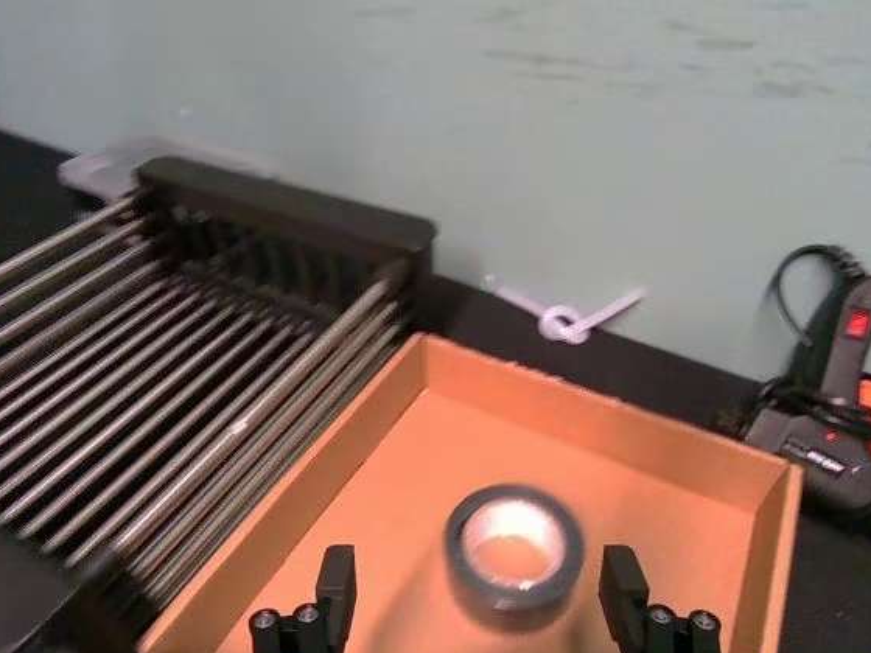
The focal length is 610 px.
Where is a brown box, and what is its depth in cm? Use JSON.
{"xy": [451, 422], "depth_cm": 34.5}
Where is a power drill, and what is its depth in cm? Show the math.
Pixel: (825, 417)
Edge pixels: (830, 246), (849, 526)
Size in the image = sqrt((849 - 830)^2 + (526 - 246)^2) = 281 px
Physical size ≈ 13.4 cm
Depth = focal length * physical size / size in the image = 610 * 13.4 / 281 = 29.1 cm
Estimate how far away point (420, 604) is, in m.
0.266
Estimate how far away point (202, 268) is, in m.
0.422
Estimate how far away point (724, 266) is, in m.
0.334
